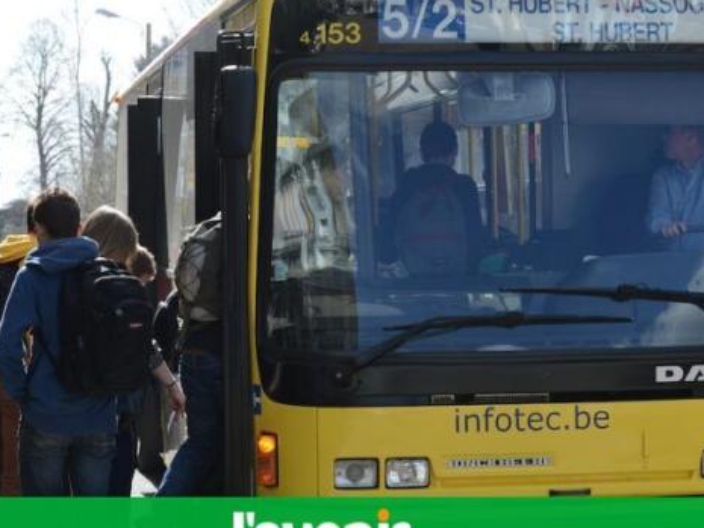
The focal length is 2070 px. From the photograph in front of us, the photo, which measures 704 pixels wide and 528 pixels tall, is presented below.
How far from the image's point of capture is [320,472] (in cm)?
756

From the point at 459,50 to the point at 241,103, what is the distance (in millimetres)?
981

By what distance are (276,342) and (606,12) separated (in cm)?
178

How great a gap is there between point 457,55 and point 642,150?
2.56 feet

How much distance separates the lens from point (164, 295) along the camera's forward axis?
1225cm

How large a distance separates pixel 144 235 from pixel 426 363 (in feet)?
18.4

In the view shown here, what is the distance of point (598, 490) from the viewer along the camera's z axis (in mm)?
7582

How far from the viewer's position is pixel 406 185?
25.2ft

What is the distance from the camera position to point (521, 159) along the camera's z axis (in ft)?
25.3

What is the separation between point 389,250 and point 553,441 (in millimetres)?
914

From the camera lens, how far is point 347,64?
774 centimetres

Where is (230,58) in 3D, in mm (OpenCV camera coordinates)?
(-456, -775, 7773)

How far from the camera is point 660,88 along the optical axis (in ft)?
25.6

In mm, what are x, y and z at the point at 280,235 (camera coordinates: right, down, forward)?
(-266, -108, 7750)

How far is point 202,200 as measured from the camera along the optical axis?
887 centimetres

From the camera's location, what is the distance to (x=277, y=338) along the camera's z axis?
25.3 feet

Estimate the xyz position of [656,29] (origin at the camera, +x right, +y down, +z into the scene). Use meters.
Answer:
(1.16, -0.90, 7.91)

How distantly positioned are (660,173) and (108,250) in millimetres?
2410
